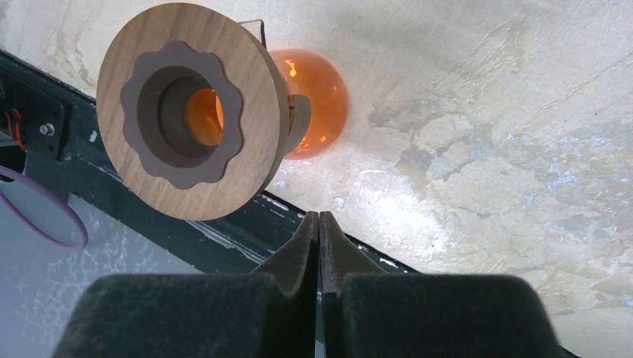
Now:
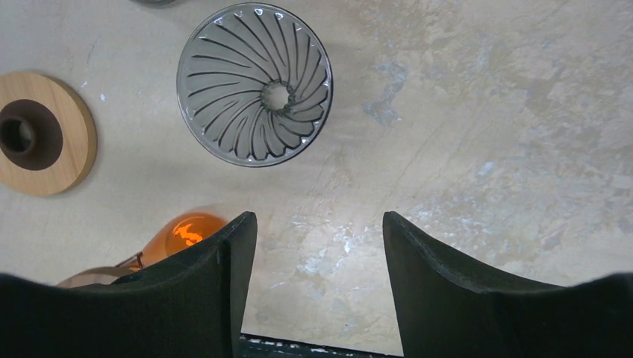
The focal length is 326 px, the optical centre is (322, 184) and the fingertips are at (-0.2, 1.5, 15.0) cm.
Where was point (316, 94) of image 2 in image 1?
out of view
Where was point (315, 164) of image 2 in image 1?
[479, 31]
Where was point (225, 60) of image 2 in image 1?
out of view
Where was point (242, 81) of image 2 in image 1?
out of view
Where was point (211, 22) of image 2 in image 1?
out of view
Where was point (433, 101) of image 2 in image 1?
out of view
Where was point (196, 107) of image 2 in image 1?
out of view
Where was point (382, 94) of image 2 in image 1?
out of view
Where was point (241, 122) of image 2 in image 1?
out of view
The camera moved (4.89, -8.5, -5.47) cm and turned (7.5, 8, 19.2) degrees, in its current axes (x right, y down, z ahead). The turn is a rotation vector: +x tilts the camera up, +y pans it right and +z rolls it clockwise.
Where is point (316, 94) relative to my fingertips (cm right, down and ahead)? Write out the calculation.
Match in image 1: out of view, so can't triangulate
Depth by eye ≈ 23.2 cm
Right of the camera = (x - centre x) * depth / focal length = (316 - 322) * 23.2 / 326 = -0.4 cm
Down from the camera = (y - centre y) * depth / focal length = (94 - 184) * 23.2 / 326 = -6.4 cm
From the fingertips = (right, down, depth) - fingertips = (-0.4, -6.4, 23.2) - (-0.2, 1.5, 15.0) = (-0.2, -7.9, 8.2) cm
Between the fingers? no
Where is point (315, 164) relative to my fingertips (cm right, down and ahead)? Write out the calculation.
Match in image 1: (479, 31)
Lens distortion: small
With the camera's turn undone = (479, 31) rotated by (-7.5, -8, -19.2) degrees = (374, 54)
Parallax in y = 54 - 164 = -110 px
Pixels from centre = 54 - 184 = -130 px
Depth = (focal length * move down - pixels from centre * move ahead) / parallax = (326 * (-8.5) - (-130) * (-5.47)) / (-110) = (-2771 - 711.1) / (-110) = -3482.1 / (-110) = 31.7 cm
Right of the camera = (x - centre x) * depth / focal length = (315 - 322) * 31.7 / 326 = -0.7 cm
Down from the camera = (y - centre y) * depth / focal length = (164 - 184) * 31.7 / 326 = -1.9 cm
From the fingertips = (right, down, depth) - fingertips = (-0.7, -1.9, 31.7) - (-0.2, 1.5, 15.0) = (-0.5, -3.4, 16.7) cm
Between the fingers? no
